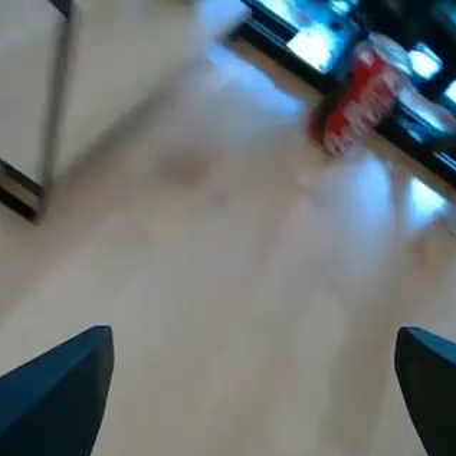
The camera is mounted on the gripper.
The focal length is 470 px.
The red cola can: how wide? Maybe 5.7 cm.
